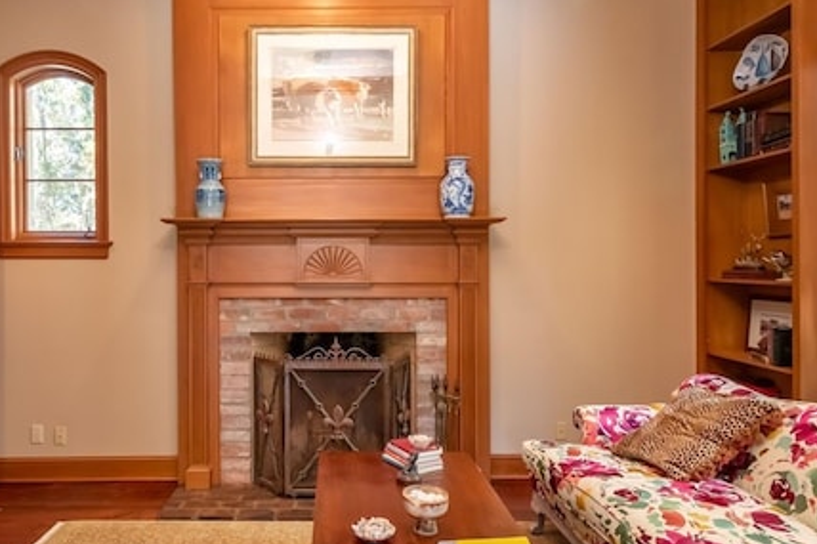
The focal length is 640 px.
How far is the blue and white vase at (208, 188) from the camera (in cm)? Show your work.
Edges: (210, 158), (210, 219)
Actual span ≈ 34.5 cm
Span in the image = 219 − 158 = 61 px
Distance = focal length × actual span ÷ span in the image = 640 × 34.5 ÷ 61 = 362.0 cm
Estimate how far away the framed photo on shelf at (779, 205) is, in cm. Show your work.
Edges: (775, 181), (783, 237)
Actual span ≈ 31.4 cm
Span in the image = √((783 − 775)² + (237 − 181)²) = 57 px
Distance = focal length × actual span ÷ span in the image = 640 × 31.4 ÷ 57 = 352.6 cm
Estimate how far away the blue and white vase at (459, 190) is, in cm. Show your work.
Edges: (457, 155), (457, 218)
Actual span ≈ 35.4 cm
Span in the image = 218 − 155 = 63 px
Distance = focal length × actual span ÷ span in the image = 640 × 35.4 ÷ 63 = 359.6 cm
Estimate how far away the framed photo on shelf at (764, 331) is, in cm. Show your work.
Edges: (769, 300), (769, 363)
Actual span ≈ 34.9 cm
Span in the image = 363 − 300 = 63 px
Distance = focal length × actual span ÷ span in the image = 640 × 34.9 ÷ 63 = 354.5 cm
